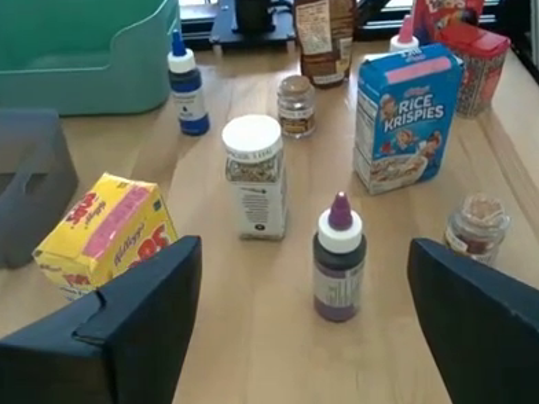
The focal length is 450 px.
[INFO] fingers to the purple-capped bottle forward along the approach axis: 151mm
